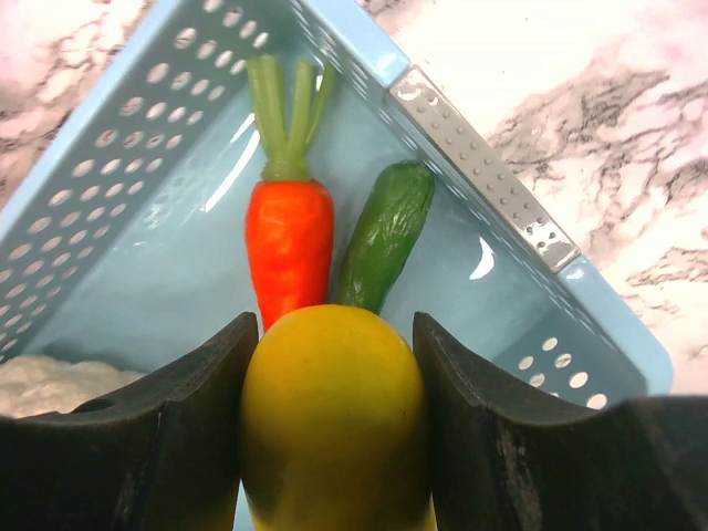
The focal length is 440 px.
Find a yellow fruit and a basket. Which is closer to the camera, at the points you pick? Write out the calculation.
Yellow fruit: at (333, 445), depth ~ 9.0 cm
Basket: at (124, 268), depth ~ 23.7 cm
Compare the depths: 9.0 < 23.7
Closer: yellow fruit
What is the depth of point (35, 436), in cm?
4.4
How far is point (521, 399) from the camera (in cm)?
7.7
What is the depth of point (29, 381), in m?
0.199
